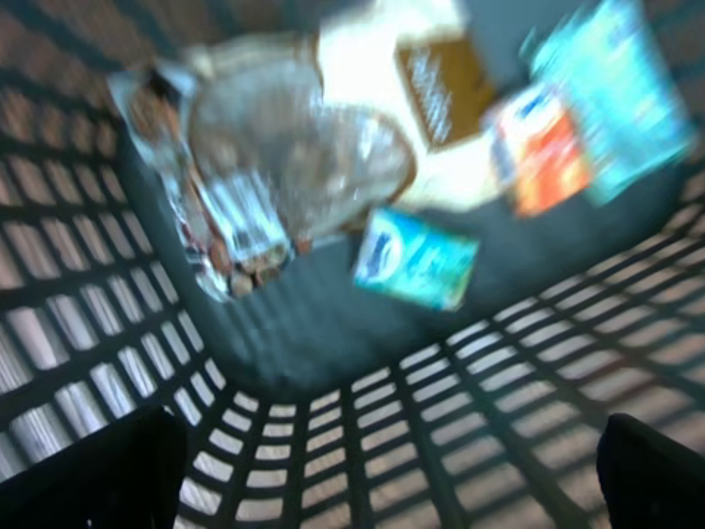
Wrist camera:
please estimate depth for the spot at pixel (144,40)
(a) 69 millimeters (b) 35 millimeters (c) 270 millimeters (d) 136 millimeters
c

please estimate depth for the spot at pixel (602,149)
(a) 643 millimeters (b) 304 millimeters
b

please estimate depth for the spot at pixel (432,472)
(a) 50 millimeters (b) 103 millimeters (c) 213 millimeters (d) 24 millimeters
c

